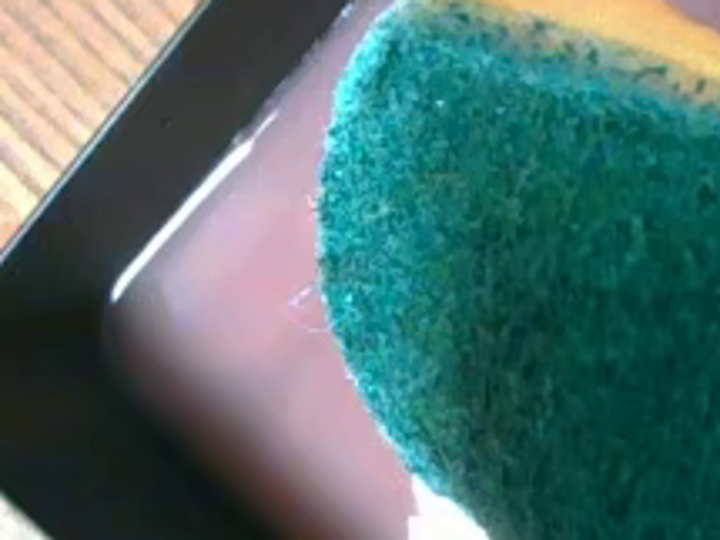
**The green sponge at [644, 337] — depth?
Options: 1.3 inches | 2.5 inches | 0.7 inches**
2.5 inches

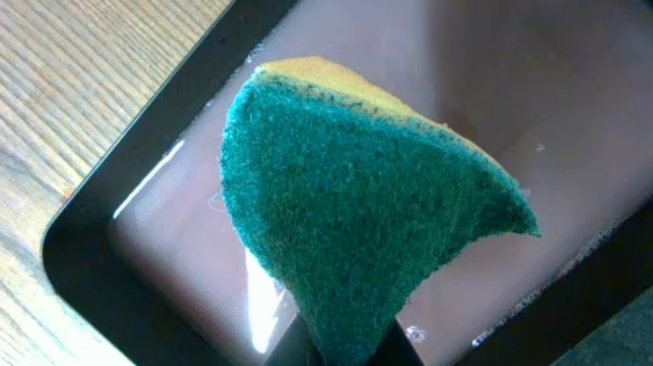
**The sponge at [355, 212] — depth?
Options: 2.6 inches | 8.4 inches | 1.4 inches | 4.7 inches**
2.6 inches

